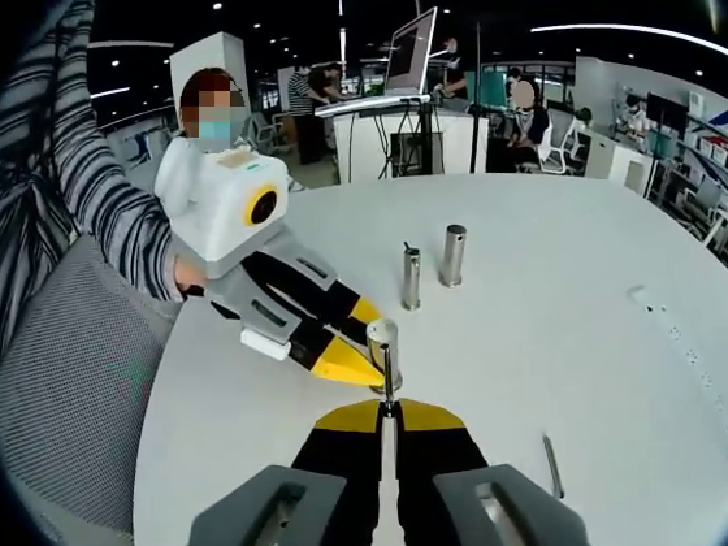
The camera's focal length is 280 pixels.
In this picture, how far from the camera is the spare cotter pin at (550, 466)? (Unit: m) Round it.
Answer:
0.12 m
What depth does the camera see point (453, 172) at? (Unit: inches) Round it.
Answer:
77 in
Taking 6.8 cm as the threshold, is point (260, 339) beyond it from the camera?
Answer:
Yes
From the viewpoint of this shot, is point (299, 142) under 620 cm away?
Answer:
Yes
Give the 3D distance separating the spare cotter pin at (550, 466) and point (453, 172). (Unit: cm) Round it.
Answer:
212 cm
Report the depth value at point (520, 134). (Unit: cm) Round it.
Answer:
187 cm
